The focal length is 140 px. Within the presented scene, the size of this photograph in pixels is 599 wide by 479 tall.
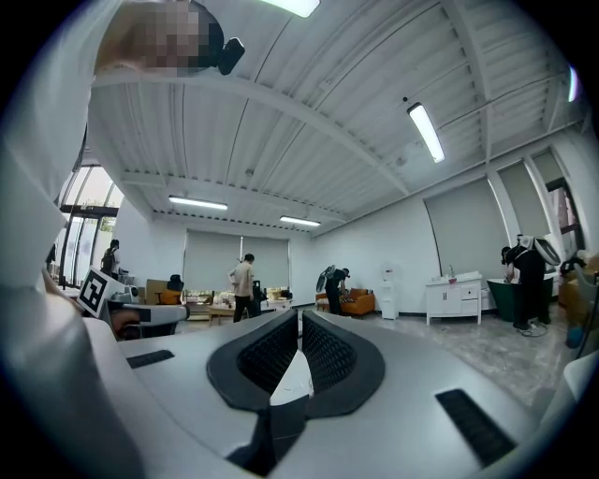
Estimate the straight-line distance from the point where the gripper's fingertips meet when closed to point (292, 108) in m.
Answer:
1.733

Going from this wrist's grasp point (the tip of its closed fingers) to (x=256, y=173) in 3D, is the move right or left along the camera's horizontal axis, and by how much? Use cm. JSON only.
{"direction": "left", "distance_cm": 76.8}

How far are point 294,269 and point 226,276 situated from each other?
224.6 centimetres

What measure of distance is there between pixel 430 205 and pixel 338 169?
227.8 cm

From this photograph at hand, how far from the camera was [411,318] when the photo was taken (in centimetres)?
229.7

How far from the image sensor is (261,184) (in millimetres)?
2633

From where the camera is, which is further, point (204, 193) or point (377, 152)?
point (204, 193)

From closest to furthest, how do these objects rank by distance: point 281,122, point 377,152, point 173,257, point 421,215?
point 281,122 < point 377,152 < point 421,215 < point 173,257

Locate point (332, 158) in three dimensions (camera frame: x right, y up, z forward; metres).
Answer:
(0.518, 1.321, 2.061)

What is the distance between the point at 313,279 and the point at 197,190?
449.3 centimetres

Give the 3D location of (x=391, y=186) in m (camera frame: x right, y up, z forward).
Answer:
(2.036, 1.205, 2.731)

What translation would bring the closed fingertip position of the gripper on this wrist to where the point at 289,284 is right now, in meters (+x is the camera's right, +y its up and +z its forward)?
(-0.376, -1.513, 4.729)

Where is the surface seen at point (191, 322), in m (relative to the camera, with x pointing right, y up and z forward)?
(-2.453, -1.843, 2.444)

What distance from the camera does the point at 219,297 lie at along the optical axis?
3.584 metres

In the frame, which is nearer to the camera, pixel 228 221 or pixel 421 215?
pixel 421 215

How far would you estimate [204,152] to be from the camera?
65.72 inches

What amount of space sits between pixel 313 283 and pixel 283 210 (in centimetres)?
293.1

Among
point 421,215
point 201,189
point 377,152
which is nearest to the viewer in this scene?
point 377,152

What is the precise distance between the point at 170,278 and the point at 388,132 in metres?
5.429

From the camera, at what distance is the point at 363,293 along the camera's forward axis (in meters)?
3.443

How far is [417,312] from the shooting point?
7.658 feet

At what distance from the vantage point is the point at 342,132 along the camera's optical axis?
1.490m

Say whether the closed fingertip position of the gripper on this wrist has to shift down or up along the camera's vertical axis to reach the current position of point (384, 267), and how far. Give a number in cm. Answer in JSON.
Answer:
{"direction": "down", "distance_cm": 61.7}

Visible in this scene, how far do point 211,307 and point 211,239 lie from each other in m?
2.131

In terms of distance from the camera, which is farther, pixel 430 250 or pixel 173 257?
pixel 173 257

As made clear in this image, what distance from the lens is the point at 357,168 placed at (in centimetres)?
227.5

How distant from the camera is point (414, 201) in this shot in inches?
108.54
